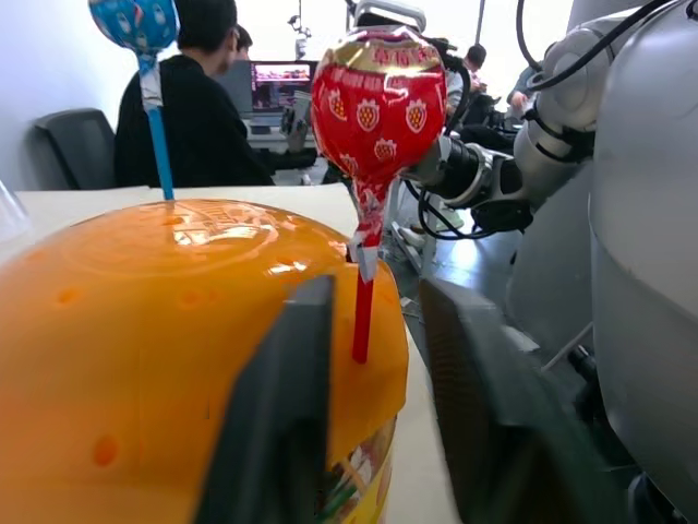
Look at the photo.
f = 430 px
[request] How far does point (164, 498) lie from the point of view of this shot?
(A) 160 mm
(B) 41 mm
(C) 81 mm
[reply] C
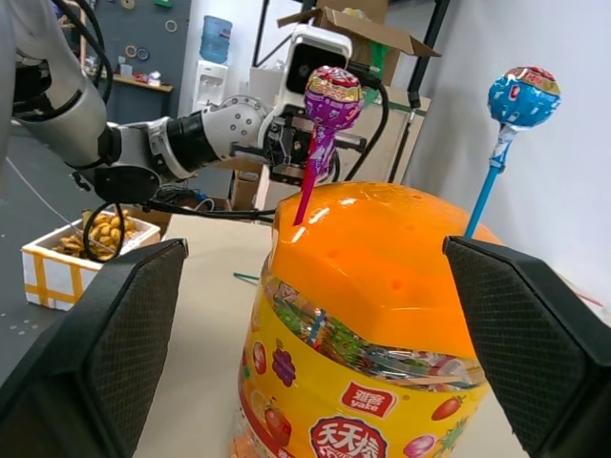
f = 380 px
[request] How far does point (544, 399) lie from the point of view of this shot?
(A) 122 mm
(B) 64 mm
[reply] B
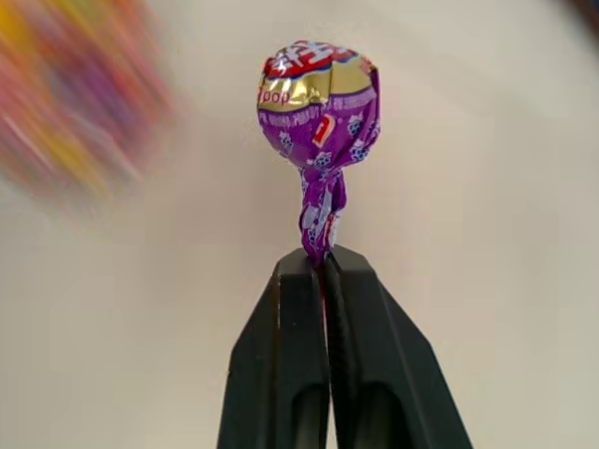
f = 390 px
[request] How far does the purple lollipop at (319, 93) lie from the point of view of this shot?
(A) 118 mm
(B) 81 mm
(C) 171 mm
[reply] B
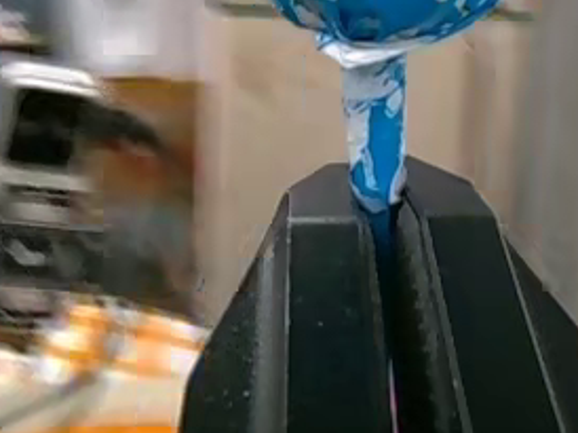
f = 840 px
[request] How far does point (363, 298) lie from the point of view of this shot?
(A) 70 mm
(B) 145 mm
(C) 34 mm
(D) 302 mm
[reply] A
